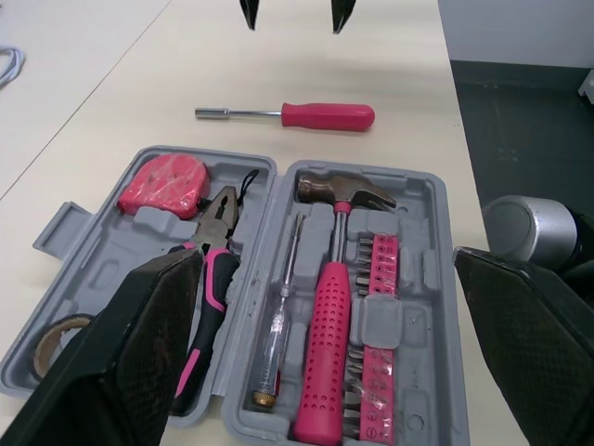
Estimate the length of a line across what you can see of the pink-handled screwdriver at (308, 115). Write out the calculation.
Physical span ≈ 17.0 cm
Endpoints: (195, 111), (374, 118)
Span in the image = √((374 - 195)² + (118 - 111)²) = 179 px
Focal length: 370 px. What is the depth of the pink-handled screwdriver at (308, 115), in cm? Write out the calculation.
Distance = focal length · physical span / span in the image = 370 · 17.0 / 179 = 35.1 cm
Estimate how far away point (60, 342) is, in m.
0.212
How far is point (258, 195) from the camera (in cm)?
27.2
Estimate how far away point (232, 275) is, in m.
0.234
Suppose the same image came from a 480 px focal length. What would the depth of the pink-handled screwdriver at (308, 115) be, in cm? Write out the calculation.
Distance = focal length · physical span / span in the image = 480 · 17.0 / 179 = 45.6 cm
